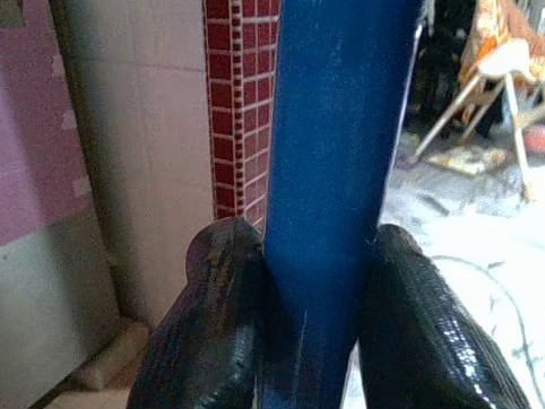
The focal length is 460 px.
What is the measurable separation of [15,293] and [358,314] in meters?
0.945

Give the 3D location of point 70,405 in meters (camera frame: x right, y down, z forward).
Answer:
(-0.471, 0.468, 1.053)

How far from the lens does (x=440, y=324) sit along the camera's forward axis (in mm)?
67

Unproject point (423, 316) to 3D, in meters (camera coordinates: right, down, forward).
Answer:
(0.023, 0.017, 0.069)

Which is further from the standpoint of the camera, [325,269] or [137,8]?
[137,8]

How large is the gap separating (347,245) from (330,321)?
1.6 cm

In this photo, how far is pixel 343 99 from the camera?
68 mm

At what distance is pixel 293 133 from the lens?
0.071 metres

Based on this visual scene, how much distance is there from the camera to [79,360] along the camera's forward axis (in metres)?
1.037

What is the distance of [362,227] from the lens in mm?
76

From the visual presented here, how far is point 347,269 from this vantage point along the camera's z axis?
79 millimetres

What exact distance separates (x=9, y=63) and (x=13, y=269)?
37.2 cm

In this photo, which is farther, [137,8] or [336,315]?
[137,8]

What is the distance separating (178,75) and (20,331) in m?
0.589

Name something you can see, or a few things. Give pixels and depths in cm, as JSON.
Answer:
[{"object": "blue broom handle", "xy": [339, 124], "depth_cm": 6.9}]

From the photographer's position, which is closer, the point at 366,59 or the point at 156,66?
the point at 366,59

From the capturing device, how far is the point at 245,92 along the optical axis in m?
0.837

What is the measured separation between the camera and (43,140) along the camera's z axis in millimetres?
872
